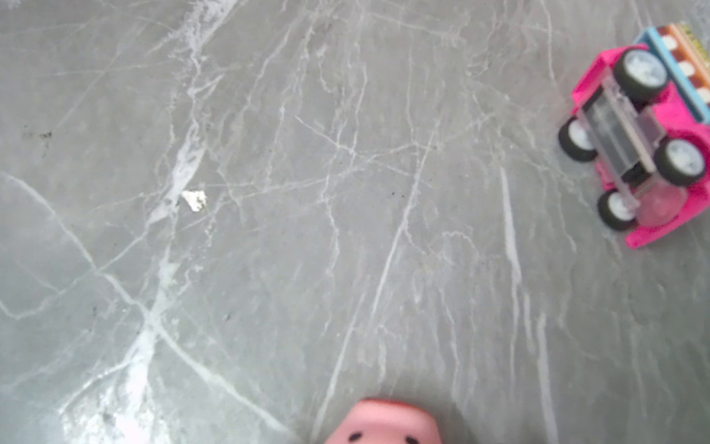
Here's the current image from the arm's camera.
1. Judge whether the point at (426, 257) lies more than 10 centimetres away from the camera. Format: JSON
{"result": true}
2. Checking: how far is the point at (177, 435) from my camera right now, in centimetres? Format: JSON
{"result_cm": 11.4}
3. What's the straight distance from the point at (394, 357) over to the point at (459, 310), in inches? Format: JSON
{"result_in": 0.8}
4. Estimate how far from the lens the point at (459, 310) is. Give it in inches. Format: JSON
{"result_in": 4.7}
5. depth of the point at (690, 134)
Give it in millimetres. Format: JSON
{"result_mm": 101}
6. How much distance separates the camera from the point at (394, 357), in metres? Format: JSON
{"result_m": 0.116}
